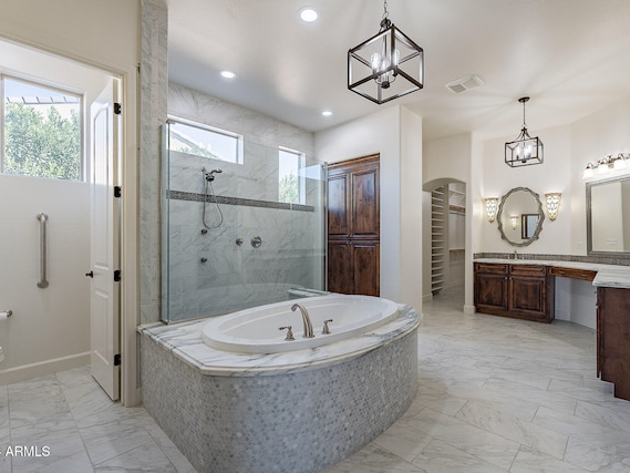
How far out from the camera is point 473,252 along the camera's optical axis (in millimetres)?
5318

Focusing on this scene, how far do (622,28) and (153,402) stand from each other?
462cm

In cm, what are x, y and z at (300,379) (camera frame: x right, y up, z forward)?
(-7, -70, 157)

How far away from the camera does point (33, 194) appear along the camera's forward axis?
2.92m

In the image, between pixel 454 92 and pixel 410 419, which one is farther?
pixel 454 92

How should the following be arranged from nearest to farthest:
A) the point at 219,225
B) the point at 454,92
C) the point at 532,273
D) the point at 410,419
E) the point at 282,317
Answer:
the point at 410,419 → the point at 282,317 → the point at 219,225 → the point at 454,92 → the point at 532,273

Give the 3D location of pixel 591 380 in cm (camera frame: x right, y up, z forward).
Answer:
(241, -125, 270)

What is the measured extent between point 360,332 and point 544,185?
186 inches

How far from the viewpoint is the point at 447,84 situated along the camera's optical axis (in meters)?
3.63

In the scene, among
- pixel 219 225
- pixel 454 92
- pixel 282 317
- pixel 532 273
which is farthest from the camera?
pixel 532 273

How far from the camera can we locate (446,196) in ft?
24.7

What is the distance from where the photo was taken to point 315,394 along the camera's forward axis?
1.61 metres

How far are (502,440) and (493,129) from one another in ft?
15.2

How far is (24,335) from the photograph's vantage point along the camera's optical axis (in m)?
2.85

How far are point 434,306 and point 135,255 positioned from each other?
507 cm

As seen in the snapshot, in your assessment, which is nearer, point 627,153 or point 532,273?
point 627,153

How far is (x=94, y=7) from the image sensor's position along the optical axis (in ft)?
7.24

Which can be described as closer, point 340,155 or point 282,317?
point 282,317

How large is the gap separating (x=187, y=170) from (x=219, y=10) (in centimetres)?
130

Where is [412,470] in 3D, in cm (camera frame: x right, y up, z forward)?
(51, -122, 166)

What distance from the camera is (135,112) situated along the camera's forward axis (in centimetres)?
241

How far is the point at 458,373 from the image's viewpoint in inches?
113

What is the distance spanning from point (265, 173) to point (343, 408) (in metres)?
2.53
